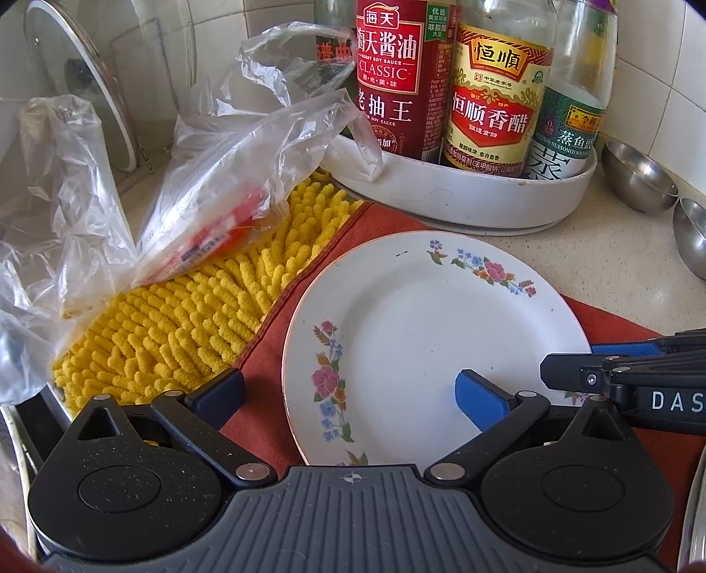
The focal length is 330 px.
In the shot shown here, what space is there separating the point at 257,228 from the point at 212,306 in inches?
2.05

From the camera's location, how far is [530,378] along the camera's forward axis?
155mm

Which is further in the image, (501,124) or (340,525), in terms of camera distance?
(501,124)

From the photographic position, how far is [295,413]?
0.128 metres

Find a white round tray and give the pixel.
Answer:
[463, 199]

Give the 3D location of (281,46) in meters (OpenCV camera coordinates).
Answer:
(-0.047, -0.164, 0.167)

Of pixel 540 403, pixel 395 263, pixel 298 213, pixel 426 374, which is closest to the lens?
pixel 540 403

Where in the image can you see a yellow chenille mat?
[185, 321]

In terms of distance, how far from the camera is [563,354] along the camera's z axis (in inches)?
5.60

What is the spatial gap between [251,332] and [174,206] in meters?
0.087

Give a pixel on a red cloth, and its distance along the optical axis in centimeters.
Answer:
(265,423), 13.6 centimeters

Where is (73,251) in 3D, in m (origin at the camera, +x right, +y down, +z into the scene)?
(-0.175, -0.027, 0.147)

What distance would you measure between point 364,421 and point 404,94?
18.3 cm

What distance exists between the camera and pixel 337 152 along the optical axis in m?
0.201

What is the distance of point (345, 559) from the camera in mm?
37

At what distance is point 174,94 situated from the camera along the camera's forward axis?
0.756 feet

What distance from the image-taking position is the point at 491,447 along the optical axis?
0.066 meters

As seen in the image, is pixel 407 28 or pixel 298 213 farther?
pixel 298 213

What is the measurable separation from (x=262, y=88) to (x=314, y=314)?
5.72 inches

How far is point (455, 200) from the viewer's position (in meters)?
0.208

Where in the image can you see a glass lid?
(84, 83)
